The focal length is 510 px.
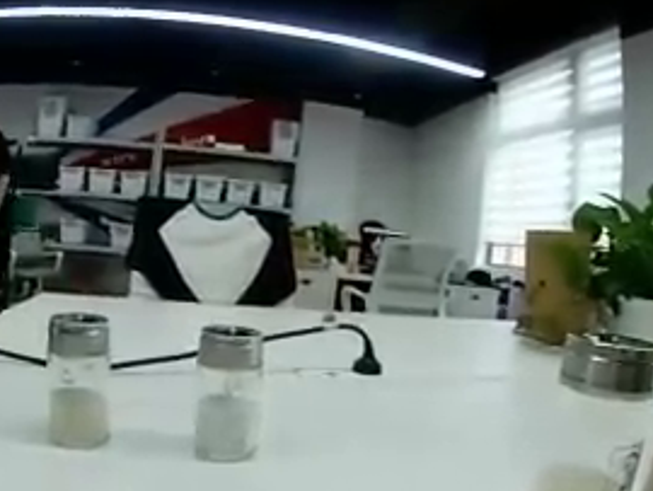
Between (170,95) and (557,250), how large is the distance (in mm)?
4631

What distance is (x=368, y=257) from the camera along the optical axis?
10.816ft

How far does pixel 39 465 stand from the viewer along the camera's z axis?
10.18 inches

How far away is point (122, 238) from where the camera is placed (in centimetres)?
465.8

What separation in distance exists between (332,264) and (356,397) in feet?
8.464

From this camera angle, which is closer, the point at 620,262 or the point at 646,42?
the point at 620,262

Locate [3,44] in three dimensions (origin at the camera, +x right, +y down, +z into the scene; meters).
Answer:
(-3.230, -2.134, 4.119)

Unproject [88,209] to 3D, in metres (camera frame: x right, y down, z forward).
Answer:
(-2.331, -0.403, 4.617)

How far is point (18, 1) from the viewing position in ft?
10.417

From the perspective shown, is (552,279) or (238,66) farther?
(238,66)

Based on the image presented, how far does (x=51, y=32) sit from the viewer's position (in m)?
4.012

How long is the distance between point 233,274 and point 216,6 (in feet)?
9.993

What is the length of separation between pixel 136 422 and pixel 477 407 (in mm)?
340

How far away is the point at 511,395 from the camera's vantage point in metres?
0.565

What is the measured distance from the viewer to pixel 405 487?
0.988 ft

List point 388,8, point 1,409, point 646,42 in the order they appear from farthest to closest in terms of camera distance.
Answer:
point 388,8 → point 646,42 → point 1,409

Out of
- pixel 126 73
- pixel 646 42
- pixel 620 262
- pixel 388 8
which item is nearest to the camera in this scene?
pixel 620 262

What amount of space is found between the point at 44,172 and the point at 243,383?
3.640 meters

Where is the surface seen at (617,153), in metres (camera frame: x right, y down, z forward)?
(1.812, -0.622, 2.788)

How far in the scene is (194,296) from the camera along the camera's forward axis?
1257 mm

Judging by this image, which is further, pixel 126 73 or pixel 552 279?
pixel 126 73

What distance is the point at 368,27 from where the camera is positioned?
3.810 metres

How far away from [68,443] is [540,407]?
0.477 meters
